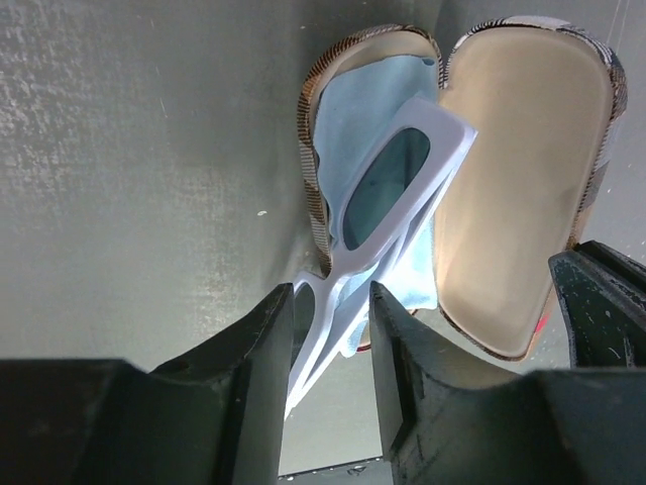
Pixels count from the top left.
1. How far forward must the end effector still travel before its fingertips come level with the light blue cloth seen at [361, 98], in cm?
around 4.8 cm
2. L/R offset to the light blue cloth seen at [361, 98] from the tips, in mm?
right by 11 mm
